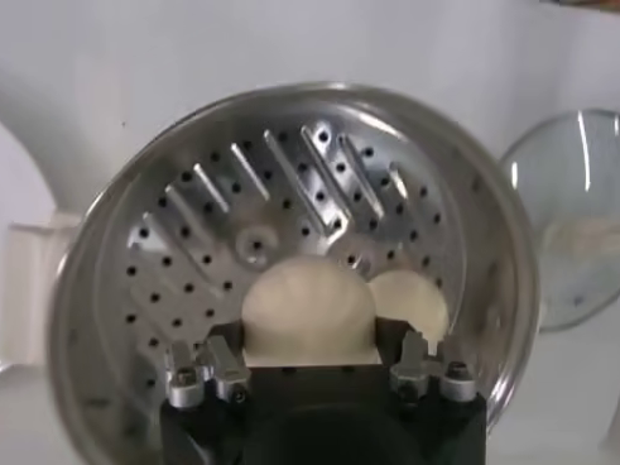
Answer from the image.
[INFO] the surface at x=322, y=41 z-depth: 41.2 cm
[INFO] which nearer the surface at x=73, y=71 or the surface at x=427, y=101: the surface at x=73, y=71
[INFO] the surface at x=217, y=115 camera distance: 20.2 cm
[INFO] the surface at x=186, y=70 z distance from camera: 39.0 cm
